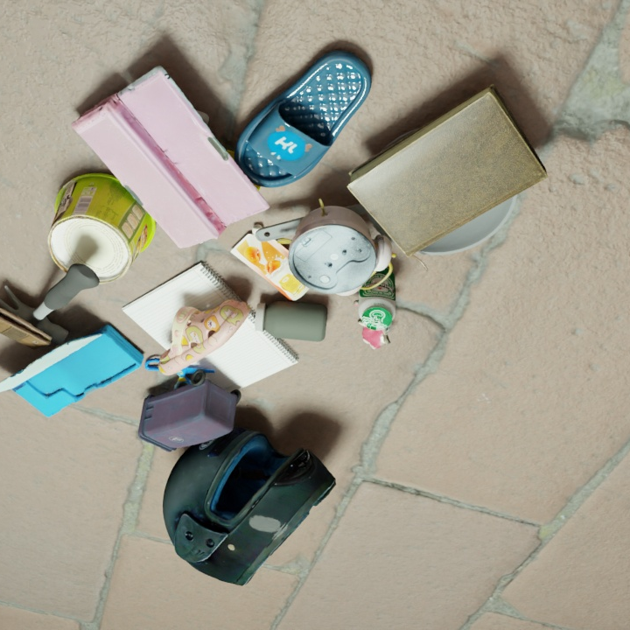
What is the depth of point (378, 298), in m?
1.139
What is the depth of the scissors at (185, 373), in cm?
136.7
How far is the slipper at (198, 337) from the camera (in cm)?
124.5
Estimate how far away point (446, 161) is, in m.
1.011
